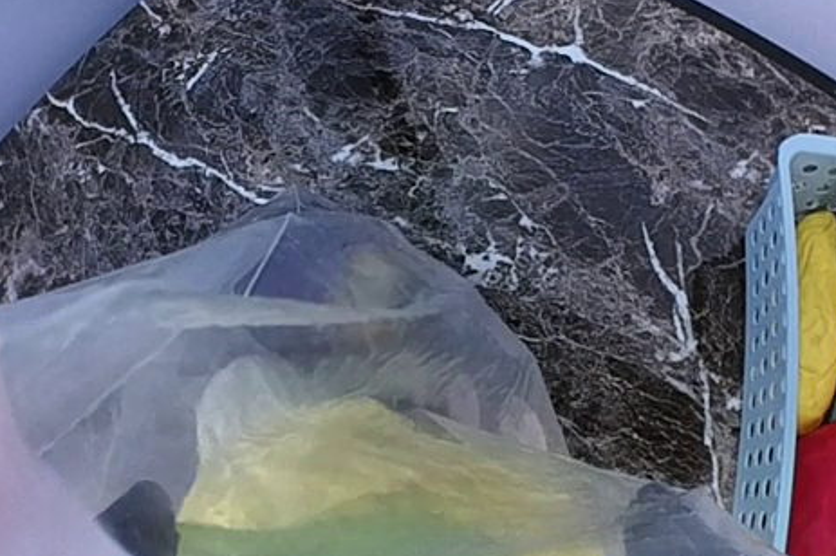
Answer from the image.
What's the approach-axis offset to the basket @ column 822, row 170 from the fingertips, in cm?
18.0 cm or so.
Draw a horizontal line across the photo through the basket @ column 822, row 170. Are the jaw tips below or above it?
The jaw tips appear below the basket @ column 822, row 170 in the photo.
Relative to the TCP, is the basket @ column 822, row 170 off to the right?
yes
